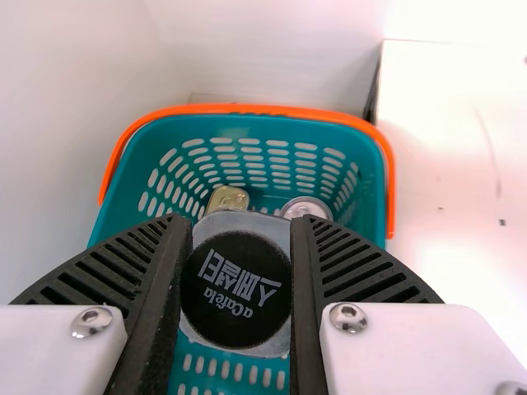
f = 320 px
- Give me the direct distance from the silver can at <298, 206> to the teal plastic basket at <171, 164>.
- ~0.175 m.
